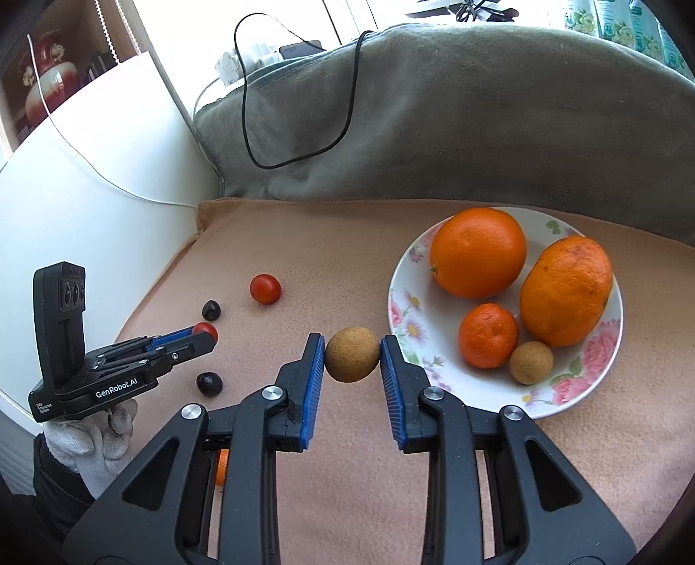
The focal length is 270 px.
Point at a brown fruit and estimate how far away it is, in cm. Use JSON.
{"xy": [351, 357], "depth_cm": 10.8}
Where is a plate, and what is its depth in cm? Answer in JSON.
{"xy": [425, 316], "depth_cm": 18.2}
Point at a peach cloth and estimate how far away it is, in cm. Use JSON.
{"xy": [351, 497], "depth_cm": 12.3}
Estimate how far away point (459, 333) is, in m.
0.157
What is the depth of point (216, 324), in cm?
27.3
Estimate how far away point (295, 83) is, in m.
0.219
